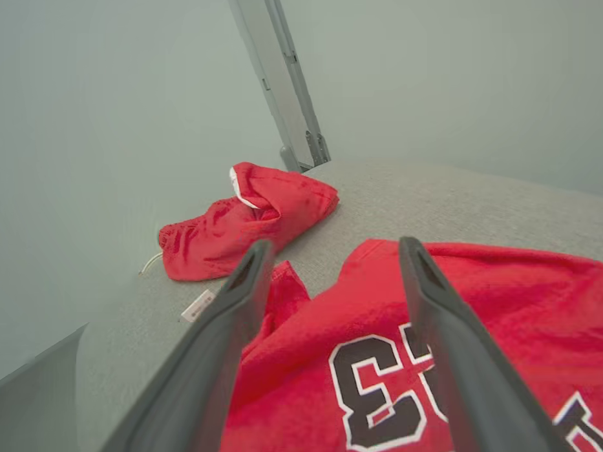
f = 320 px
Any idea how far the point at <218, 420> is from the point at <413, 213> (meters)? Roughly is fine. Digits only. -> 0.31
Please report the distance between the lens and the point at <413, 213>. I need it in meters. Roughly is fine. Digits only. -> 0.34
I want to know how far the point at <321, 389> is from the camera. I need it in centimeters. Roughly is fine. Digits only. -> 19
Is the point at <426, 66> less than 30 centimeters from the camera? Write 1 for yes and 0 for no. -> 0
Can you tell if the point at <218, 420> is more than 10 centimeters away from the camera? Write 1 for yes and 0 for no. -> 0
